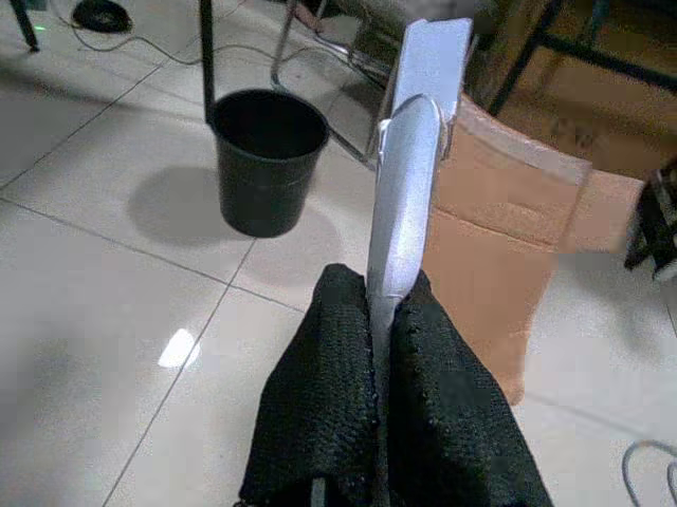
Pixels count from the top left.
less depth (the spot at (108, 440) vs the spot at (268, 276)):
The spot at (108, 440).
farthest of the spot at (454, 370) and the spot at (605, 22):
The spot at (605, 22).
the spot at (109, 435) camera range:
28 inches.
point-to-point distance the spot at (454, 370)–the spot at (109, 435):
32 inches.
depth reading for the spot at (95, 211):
38 inches.
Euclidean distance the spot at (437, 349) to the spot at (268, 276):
35 inches.
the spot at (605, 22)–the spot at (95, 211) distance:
46 inches.
